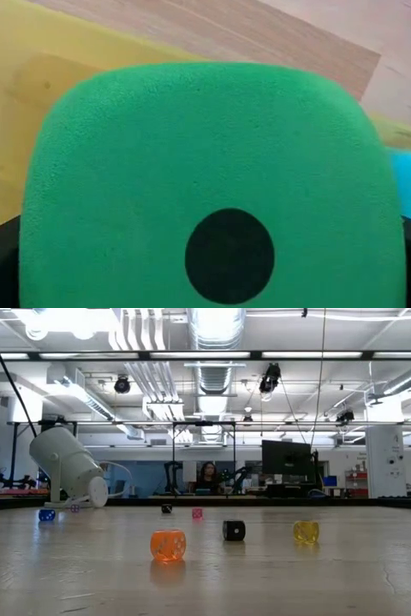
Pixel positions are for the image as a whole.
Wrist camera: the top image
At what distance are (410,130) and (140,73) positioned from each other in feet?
0.571

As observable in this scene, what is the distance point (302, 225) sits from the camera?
66 millimetres

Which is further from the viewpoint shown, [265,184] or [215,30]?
[215,30]

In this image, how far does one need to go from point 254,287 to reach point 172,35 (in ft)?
0.452

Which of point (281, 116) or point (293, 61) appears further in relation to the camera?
point (293, 61)

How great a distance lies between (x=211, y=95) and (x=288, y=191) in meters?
0.023

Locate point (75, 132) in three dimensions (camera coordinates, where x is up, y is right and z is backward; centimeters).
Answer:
(0.4, -2.4, -6.2)

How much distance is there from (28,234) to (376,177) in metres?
0.068

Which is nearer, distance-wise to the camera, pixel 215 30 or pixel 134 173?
pixel 134 173

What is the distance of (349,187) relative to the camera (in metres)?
0.068

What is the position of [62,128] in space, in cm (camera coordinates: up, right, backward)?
(0.5, -2.7, -6.3)

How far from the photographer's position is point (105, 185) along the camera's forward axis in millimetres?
62

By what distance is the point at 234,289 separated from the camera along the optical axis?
6.5 cm

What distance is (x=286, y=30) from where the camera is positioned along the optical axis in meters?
0.176

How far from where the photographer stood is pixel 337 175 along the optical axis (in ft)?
0.221

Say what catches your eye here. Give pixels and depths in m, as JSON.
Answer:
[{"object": "green die", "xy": [207, 204], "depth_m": 0.064}]

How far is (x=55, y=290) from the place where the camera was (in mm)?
60

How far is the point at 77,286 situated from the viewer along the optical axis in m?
0.061
